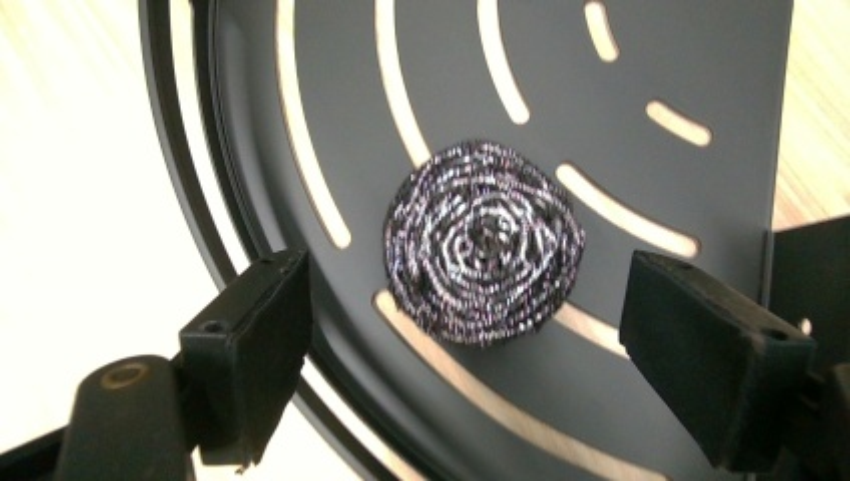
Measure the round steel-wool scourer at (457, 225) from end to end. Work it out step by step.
Physical size ≈ 5.6 cm
Endpoints: (406, 178), (552, 313)
Size in pixels = sqrt((552 - 406)^2 + (313 - 178)^2) = 199 px
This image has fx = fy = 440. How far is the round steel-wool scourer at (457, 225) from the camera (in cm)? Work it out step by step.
Distance from the camera = focal length * physical size / size in pixels = 440 * 5.6 / 199 = 12.4 cm
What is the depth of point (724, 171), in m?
0.155
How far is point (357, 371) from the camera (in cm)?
15.5
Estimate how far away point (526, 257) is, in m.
0.117
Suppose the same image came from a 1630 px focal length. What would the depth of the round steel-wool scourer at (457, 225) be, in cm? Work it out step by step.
Distance from the camera = focal length * physical size / size in pixels = 1630 * 5.6 / 199 = 45.9 cm
